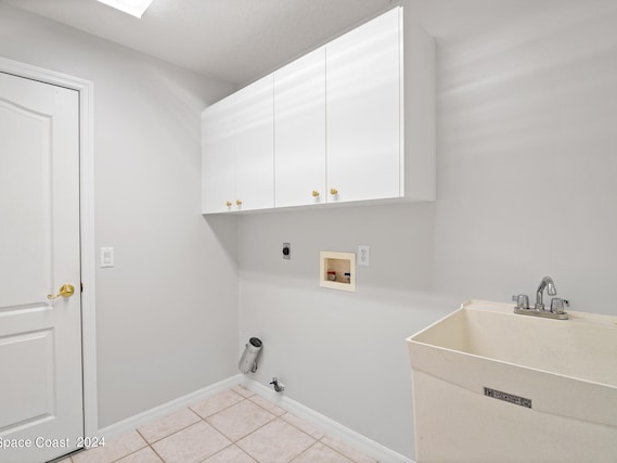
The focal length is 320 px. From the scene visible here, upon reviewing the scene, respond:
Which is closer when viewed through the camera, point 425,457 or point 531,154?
point 425,457

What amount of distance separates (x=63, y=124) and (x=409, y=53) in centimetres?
186

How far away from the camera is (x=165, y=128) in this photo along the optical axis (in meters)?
2.19

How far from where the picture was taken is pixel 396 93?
52.0 inches

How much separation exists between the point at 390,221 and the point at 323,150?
519 mm

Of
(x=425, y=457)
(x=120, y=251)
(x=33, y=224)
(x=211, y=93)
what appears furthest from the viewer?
(x=211, y=93)

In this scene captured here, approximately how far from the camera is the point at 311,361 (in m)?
2.10

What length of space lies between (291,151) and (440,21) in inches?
36.9

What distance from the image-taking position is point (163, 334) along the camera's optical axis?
2.18 meters

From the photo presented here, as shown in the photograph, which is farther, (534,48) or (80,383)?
(80,383)

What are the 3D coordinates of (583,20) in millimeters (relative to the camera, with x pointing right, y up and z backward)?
(1001, 771, -1198)

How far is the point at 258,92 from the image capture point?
193 centimetres

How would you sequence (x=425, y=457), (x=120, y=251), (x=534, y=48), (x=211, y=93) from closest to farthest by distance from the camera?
(x=425, y=457)
(x=534, y=48)
(x=120, y=251)
(x=211, y=93)

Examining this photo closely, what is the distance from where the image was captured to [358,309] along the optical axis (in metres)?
1.84

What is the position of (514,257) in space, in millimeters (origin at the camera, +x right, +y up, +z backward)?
(848, -107, -1347)

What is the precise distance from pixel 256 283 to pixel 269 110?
130cm

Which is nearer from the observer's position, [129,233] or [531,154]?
[531,154]

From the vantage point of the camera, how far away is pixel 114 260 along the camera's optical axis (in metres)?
1.95

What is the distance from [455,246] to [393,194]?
0.43 m

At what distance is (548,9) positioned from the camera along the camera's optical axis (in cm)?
127

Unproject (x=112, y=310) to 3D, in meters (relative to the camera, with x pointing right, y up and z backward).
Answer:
(-1.23, -0.49, -1.94)

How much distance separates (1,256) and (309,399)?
6.35 ft

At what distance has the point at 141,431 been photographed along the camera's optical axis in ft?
6.55
